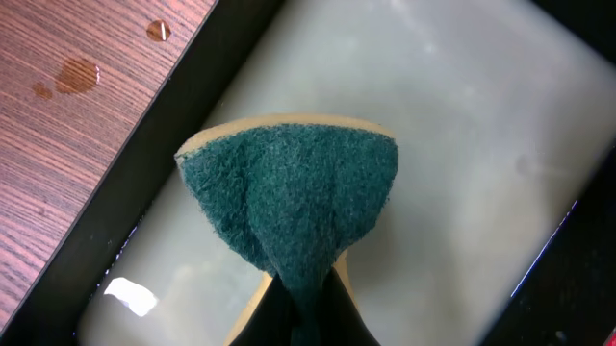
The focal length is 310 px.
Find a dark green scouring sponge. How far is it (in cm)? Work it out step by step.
Position in the image: (287, 174)
Endpoints: (237, 252), (396, 145)
Size in pixels = √((396 − 237)² + (252 − 145)²) = 192 px
Real size ≈ 5.1 cm
Depth = focal length × real size ÷ size in pixels = 310 × 5.1 ÷ 192 = 8.2 cm
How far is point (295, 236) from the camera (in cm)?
7.9
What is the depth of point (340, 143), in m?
0.081
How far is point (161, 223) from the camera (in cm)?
14.3
